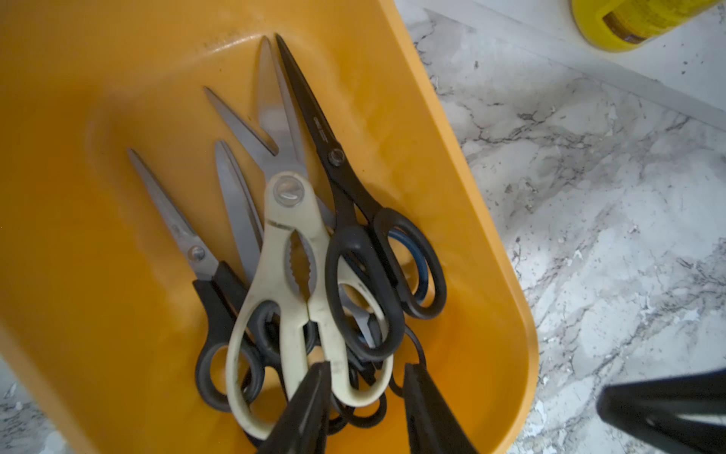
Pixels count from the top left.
The cream shears at (x=291, y=220) and the scissors at (x=234, y=196): which one is farther from the gripper's fingertips?
=> The scissors.
Avoiding the box at (x=452, y=165): gripper up or down in frame?
=> Down.
Which way do you shift the gripper sideways to widen the gap between it and the box at (x=452, y=165)?
=> Left.
